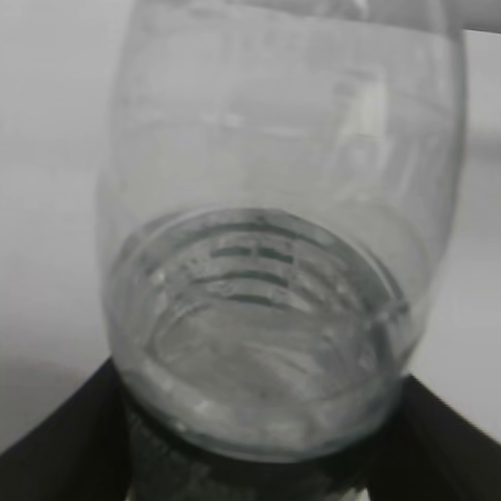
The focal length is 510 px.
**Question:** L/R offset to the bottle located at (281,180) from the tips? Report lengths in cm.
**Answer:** 2 to the right

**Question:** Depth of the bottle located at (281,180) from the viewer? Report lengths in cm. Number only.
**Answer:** 31

